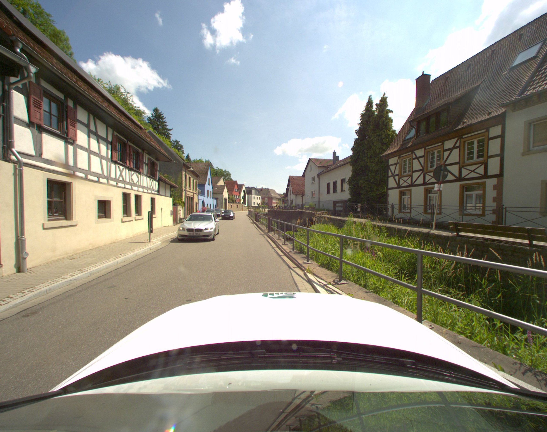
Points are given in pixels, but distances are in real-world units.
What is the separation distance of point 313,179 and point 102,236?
3567cm

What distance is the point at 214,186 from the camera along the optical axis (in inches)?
2485

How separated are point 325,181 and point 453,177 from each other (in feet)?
72.9

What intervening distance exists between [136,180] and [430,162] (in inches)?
762

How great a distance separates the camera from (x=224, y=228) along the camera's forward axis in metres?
18.1

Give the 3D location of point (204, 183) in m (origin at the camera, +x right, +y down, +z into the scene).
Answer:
(-14.70, -6.88, 44.11)

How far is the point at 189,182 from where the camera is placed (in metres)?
29.9

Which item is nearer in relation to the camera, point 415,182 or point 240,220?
point 415,182

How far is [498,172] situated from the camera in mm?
10742

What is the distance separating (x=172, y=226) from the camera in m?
17.7

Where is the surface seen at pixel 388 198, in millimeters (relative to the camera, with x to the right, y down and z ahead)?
(10232, -1527, 18328)

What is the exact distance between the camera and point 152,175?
49.4ft

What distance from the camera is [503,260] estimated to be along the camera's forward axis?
17.0ft

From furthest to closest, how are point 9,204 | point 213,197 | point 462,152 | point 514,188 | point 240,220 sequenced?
point 213,197, point 240,220, point 462,152, point 514,188, point 9,204

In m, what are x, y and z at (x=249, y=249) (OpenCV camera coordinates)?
(-0.98, 1.36, 8.69)

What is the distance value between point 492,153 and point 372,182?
415 inches

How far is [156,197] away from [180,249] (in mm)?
8789

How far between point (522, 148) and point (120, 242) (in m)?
19.3

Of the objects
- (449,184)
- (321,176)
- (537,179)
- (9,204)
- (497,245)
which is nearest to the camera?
(9,204)

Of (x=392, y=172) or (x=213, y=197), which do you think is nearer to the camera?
(x=392, y=172)

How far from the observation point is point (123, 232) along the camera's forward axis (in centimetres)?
1003

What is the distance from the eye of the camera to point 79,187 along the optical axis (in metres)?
7.10

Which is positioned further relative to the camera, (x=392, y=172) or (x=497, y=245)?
(x=392, y=172)
